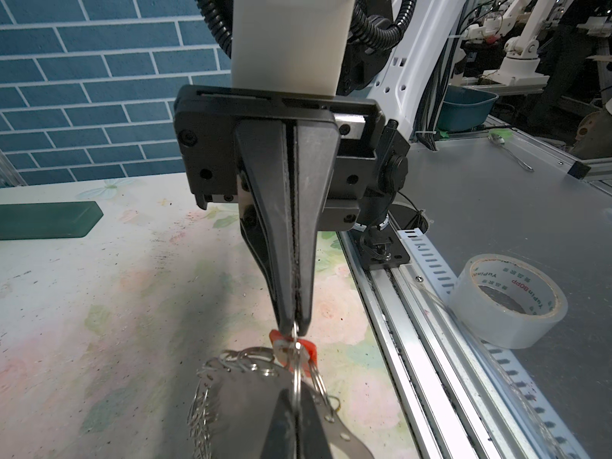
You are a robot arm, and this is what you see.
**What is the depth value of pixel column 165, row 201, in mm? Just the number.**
499

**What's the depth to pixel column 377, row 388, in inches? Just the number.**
9.9

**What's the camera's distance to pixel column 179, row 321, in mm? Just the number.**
303

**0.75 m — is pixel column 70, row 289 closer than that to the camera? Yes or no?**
yes

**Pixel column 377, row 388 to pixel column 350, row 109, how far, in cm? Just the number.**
24.2

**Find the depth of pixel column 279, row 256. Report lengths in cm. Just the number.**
9.4

